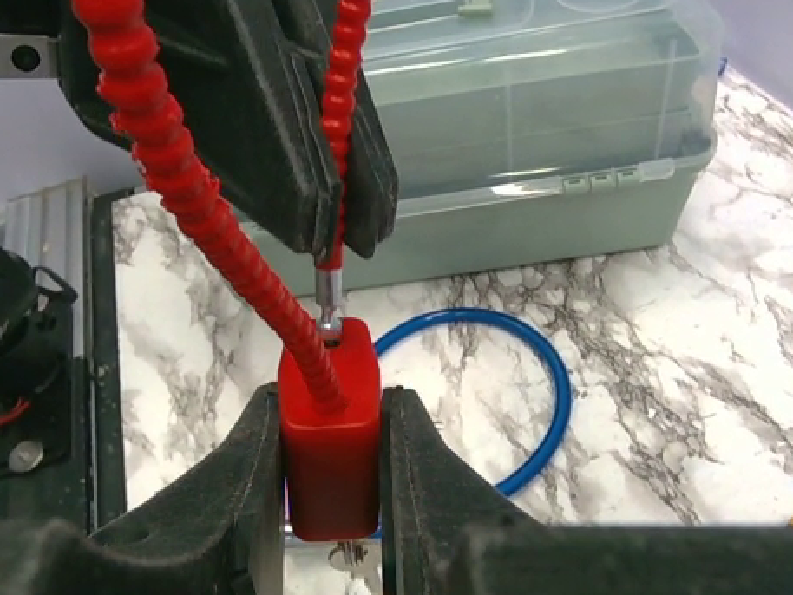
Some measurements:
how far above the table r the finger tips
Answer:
33.5 centimeters
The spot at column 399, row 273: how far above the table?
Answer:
2.0 centimeters
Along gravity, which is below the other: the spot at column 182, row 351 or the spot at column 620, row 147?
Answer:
The spot at column 182, row 351
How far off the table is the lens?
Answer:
45.9 centimeters
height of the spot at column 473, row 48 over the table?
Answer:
21.2 centimeters
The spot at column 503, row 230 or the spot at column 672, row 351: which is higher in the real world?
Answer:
The spot at column 503, row 230
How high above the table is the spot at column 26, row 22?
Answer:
39.7 centimeters
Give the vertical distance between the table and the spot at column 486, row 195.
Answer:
11.3 centimeters
